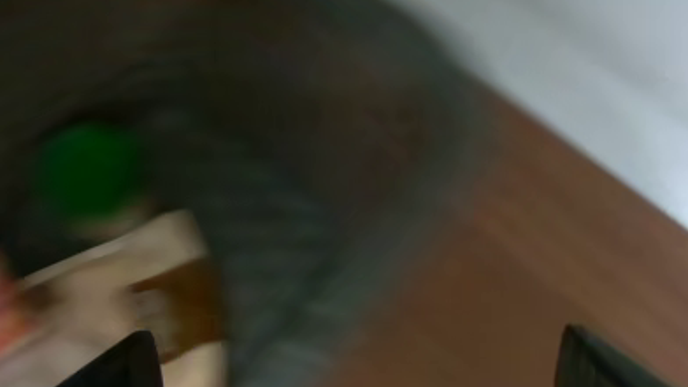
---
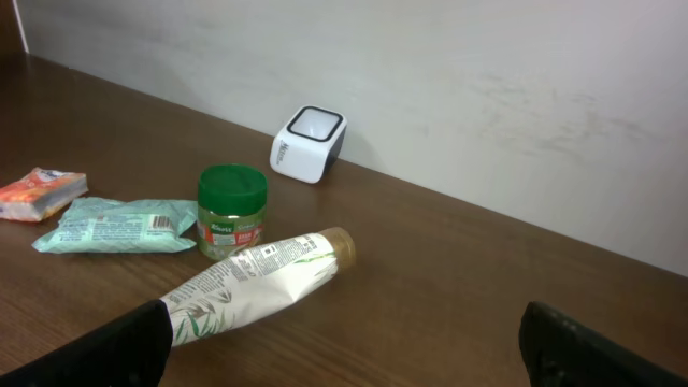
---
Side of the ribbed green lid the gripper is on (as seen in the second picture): right
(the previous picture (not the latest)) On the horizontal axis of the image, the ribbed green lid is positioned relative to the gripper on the left.
